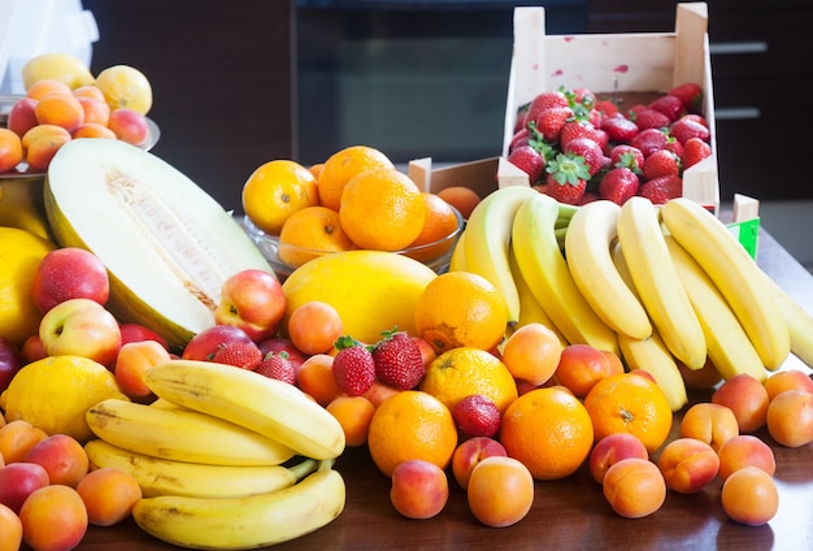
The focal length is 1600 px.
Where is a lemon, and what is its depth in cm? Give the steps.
Location: (56, 70)
Edge pixels: (22, 68), (90, 72)
Size in the image = √((90 − 22)² + (72 − 68)²) = 68 px
Actual size ≈ 7.4 cm
Distance from the camera = focal length × actual size / size in the image = 1600 × 7.4 / 68 = 174.1 cm
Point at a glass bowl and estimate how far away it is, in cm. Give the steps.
Location: (420, 254)
Edge pixels: (259, 248), (453, 248)
Size in the image = 453 − 259 = 194 px
Actual size ≈ 19.9 cm
Distance from the camera = focal length × actual size / size in the image = 1600 × 19.9 / 194 = 164.1 cm
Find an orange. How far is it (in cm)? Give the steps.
Location: (547, 432)
Edge pixels: (514, 400), (581, 464)
Size in the image = √((581 − 514)² + (464 − 400)²) = 93 px
Actual size ≈ 7.6 cm
Distance from the camera = focal length × actual size / size in the image = 1600 × 7.6 / 93 = 130.8 cm
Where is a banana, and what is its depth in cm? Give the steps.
Location: (194, 473)
Edge pixels: (90, 463), (308, 473)
Size in the image = √((308 − 90)² + (473 − 463)²) = 218 px
Actual size ≈ 17.3 cm
Distance from the camera = focal length × actual size / size in the image = 1600 × 17.3 / 218 = 127.0 cm
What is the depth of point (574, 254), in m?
1.484
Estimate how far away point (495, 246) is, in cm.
153.7
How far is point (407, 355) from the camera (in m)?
1.358
